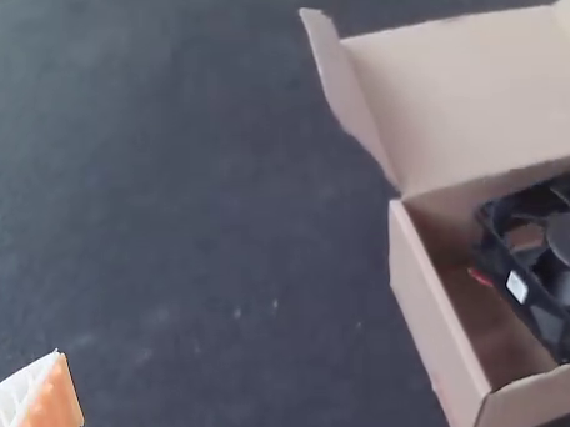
Tell me how far it is between the box seen at (474,311) and the lid seen at (474,86). -> 0.144 metres.
Range to the lid seen at (474,86)? -> 0.414 metres.
Please report the distance between the lens and the box seen at (474,311). -> 0.426 metres.
Say the depth of the spot at (106,423). -> 0.408 metres.
Tell me the distance from the viewpoint to the spot at (361,355). -> 0.420 metres.
For this image, is the camera closer to the spot at (128,311) or not, when compared with the spot at (164,8)? -> Yes.
Work out how far the spot at (551,9) is from the camera's viewpoint. -> 0.446 metres.
How far does the spot at (540,262) lie from the point of view of this shot? -> 0.344 metres.
